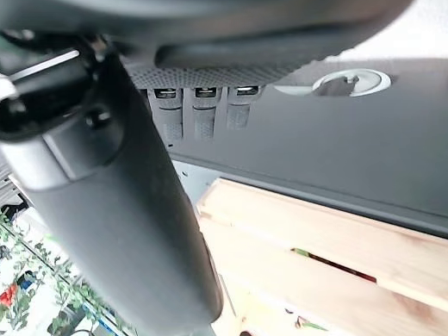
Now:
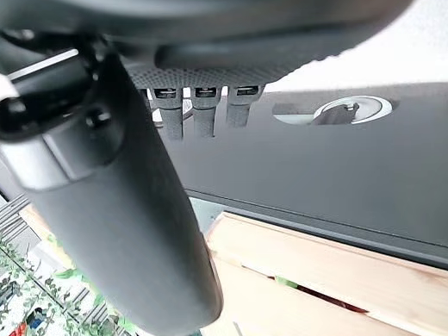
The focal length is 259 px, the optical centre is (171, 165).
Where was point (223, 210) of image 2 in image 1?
[219, 177]
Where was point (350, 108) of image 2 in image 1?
[349, 80]
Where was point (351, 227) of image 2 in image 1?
[343, 195]
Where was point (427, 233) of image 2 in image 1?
[416, 201]
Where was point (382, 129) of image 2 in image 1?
[380, 103]
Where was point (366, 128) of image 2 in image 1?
[366, 102]
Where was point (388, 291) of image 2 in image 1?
[375, 252]
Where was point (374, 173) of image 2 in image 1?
[369, 145]
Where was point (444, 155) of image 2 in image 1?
[438, 129]
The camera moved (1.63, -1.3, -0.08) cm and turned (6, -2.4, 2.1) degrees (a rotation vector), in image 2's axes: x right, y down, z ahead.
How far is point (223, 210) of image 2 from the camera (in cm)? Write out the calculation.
Match in image 1: (219, 177)
Lens distortion: small
Without the rotation = (219, 177) rotated by (-6, 2.4, -2.1) degrees = (232, 203)
Shift in x = 232 - 223 = 9 px, too small to triangulate
Depth ≈ 43.7 cm
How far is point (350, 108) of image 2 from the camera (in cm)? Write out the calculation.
Match in image 1: (349, 80)
Lens distortion: small
Without the rotation = (349, 80) rotated by (-6, 2.4, -2.1) degrees = (357, 101)
Shift in x = 357 - 350 = 7 px, too small to triangulate
Depth ≈ 49.8 cm
